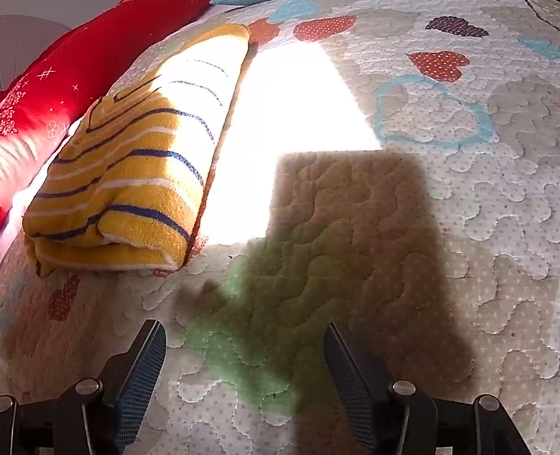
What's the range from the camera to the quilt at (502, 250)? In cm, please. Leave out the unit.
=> 12.3
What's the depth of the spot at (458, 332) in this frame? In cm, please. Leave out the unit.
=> 11.2
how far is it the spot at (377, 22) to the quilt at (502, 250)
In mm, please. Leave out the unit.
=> 318
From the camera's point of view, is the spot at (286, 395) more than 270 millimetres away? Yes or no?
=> No
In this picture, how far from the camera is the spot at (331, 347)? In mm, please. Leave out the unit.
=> 106
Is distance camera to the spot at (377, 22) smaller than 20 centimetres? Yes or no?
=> No
